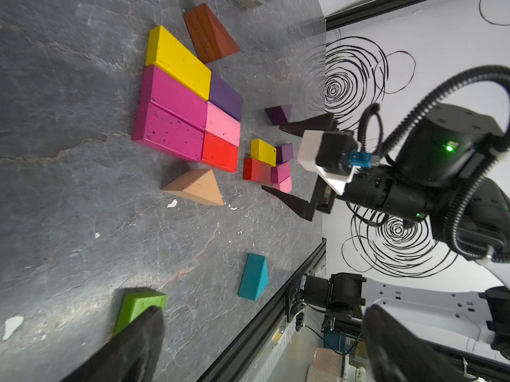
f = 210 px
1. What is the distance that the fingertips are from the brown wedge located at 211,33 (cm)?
Distance is 22.8 centimetres.
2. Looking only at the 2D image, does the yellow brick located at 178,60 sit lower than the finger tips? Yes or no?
No.
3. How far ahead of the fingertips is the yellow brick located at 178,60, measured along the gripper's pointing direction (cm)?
About 15.2 centimetres.
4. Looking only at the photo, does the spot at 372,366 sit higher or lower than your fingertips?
The spot at 372,366 is lower in the photo.
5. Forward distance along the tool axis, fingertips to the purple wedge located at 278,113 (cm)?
I'd say 31.8 centimetres.
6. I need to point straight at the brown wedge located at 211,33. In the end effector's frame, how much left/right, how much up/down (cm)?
Go 4.8 centimetres left and 12.3 centimetres up.
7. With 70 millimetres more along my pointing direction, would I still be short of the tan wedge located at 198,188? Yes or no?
yes
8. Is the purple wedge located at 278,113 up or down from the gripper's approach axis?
It's up.
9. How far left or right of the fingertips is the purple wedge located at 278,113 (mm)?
28 millimetres right, more or less.
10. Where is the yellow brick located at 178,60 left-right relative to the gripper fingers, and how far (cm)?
Around 7.2 centimetres left.
